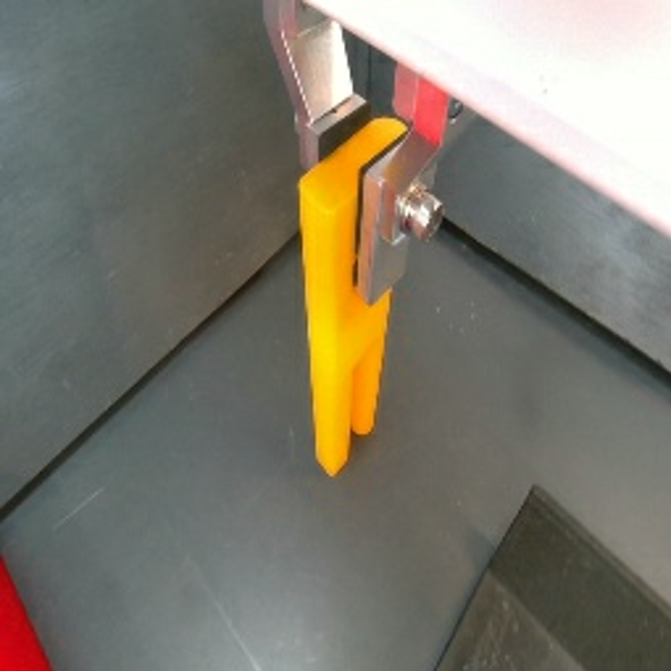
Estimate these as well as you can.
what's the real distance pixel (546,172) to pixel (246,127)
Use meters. about 0.210 meters
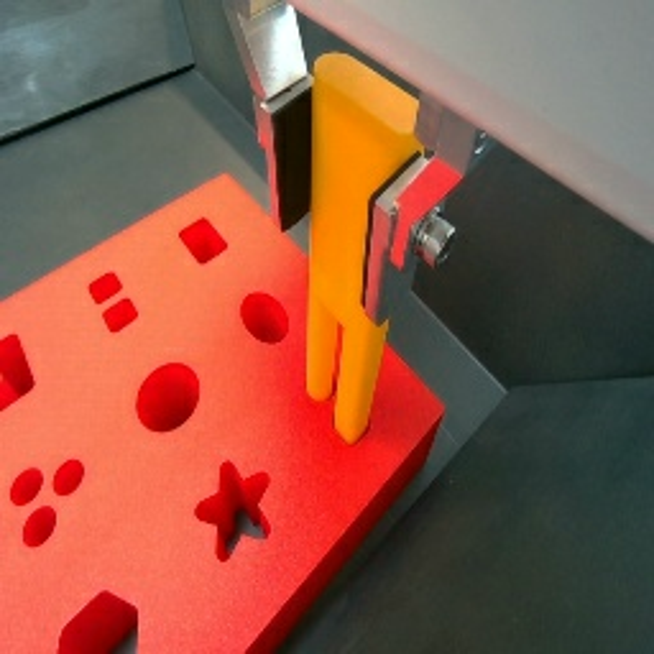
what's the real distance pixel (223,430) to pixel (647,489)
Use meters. about 0.196 meters
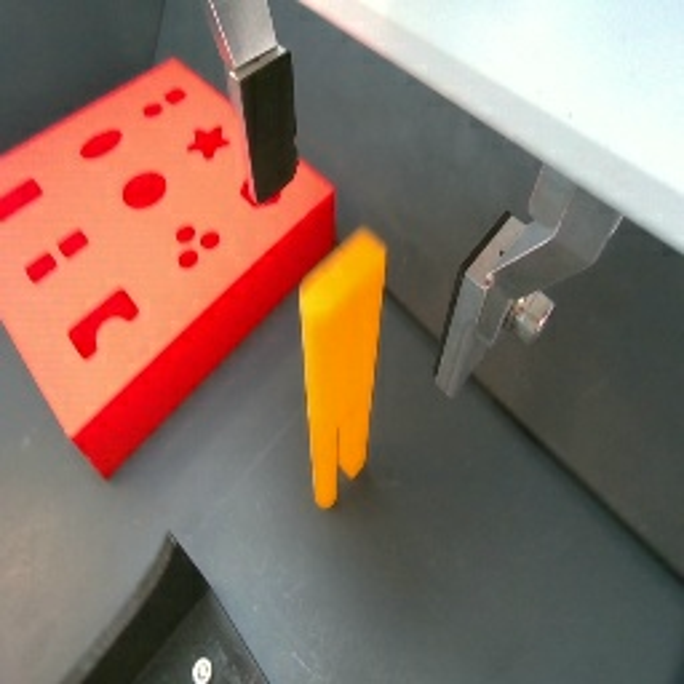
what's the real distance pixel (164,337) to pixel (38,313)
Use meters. about 0.089 meters
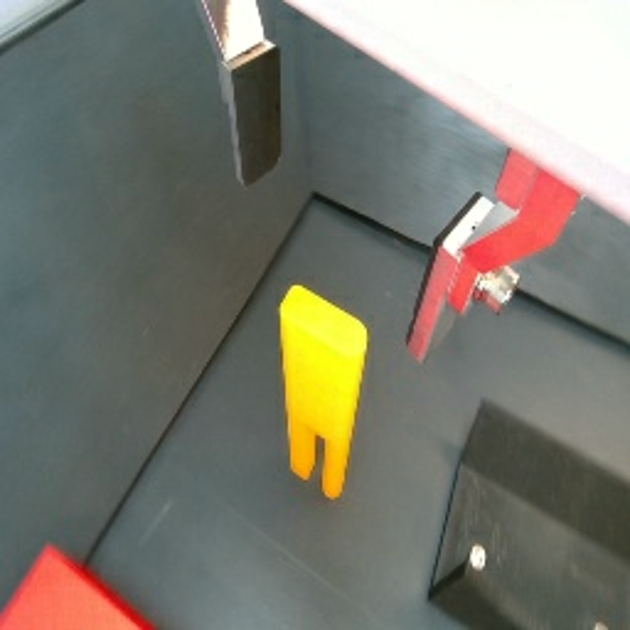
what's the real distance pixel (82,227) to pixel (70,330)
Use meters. about 0.054 meters
